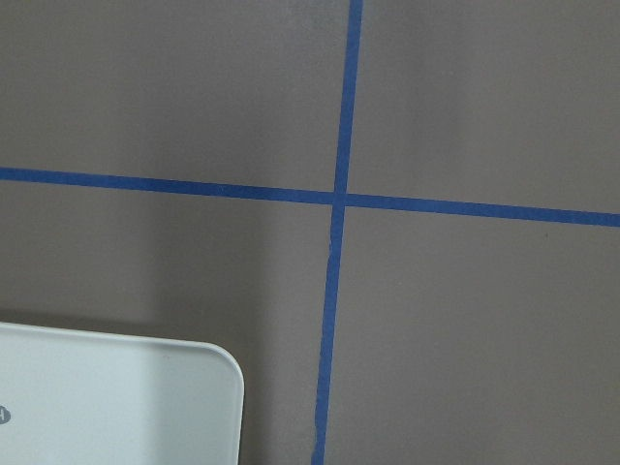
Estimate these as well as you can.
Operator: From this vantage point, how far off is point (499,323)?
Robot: 0.354 metres
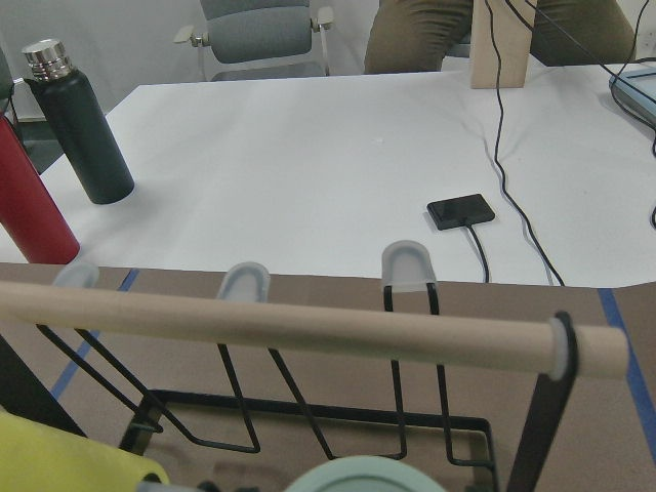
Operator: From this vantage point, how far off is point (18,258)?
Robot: 0.630 metres
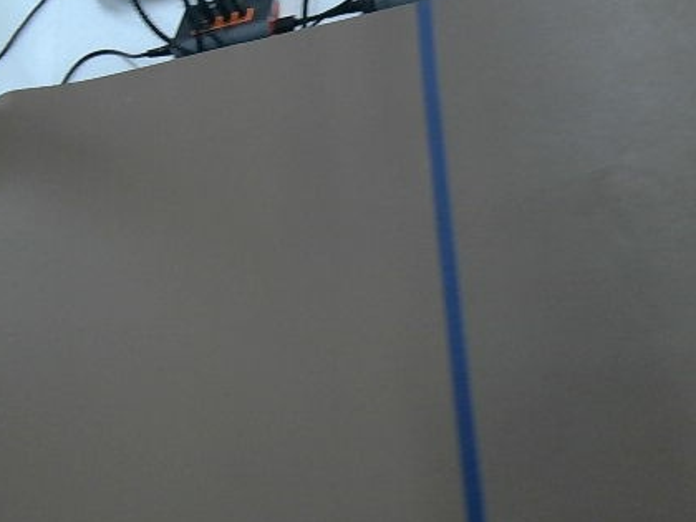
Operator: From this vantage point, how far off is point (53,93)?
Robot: 0.582 metres
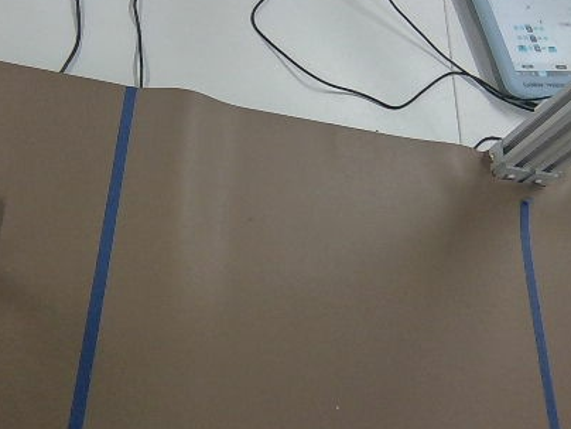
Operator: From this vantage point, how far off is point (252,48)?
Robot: 0.790 metres
